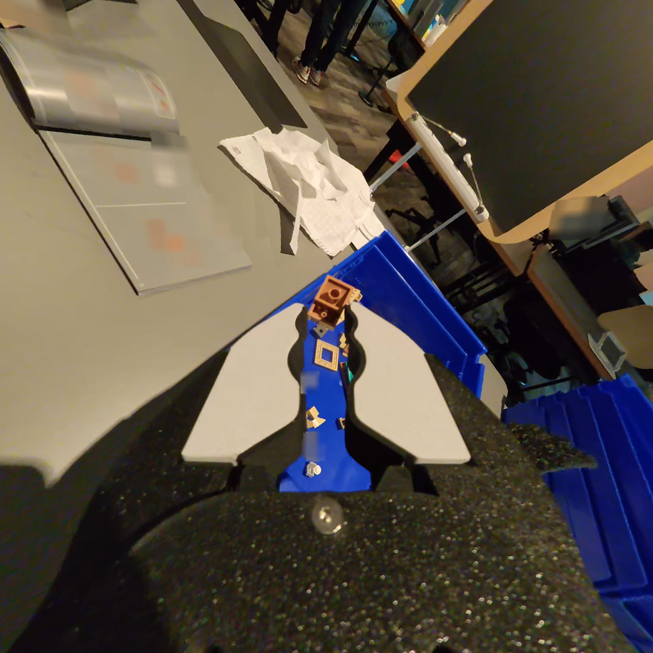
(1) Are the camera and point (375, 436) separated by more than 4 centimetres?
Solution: Yes.
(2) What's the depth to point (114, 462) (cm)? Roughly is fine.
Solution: Roughly 19 centimetres.
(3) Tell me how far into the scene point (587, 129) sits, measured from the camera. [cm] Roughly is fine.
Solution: Roughly 36 centimetres.
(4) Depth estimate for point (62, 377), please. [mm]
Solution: Roughly 193 millimetres.
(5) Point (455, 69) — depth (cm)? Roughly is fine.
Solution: Roughly 42 centimetres.
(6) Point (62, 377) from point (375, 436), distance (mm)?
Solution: Roughly 235 millimetres.
